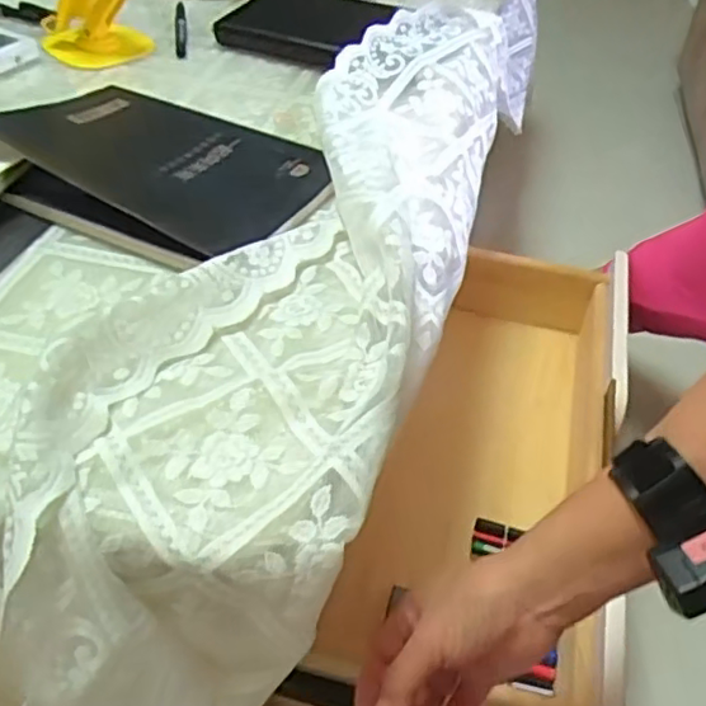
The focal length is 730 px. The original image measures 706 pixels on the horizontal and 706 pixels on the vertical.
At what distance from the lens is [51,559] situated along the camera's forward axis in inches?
13.68

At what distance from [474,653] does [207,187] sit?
0.360 meters

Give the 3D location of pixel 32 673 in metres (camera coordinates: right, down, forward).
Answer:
(-0.153, 0.154, 0.356)

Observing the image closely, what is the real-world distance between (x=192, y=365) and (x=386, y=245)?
13.5 cm

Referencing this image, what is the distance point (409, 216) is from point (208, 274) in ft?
0.491

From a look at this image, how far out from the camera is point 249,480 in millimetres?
364

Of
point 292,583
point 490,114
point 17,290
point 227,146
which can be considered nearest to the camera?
point 292,583

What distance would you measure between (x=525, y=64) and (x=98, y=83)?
0.828 m

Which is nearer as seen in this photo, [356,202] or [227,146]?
[356,202]

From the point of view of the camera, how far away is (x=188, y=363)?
42.0 centimetres

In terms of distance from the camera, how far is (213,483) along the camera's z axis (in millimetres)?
362

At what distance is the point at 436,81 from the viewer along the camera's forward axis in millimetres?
677

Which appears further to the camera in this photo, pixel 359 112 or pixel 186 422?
pixel 359 112

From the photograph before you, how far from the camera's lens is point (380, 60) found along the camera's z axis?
68.3 centimetres

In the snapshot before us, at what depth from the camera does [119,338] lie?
1.324 feet

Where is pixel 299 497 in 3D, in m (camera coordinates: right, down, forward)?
(-0.025, 0.068, 0.346)

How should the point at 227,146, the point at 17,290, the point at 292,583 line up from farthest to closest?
the point at 227,146 → the point at 17,290 → the point at 292,583

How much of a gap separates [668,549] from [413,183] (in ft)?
1.069

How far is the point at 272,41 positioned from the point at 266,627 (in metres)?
0.568

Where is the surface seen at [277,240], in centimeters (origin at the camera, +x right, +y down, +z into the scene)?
(-4.9, -7.3, 48.1)

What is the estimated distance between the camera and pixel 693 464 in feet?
1.208

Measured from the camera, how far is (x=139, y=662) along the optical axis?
1.198 ft

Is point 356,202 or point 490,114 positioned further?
point 490,114
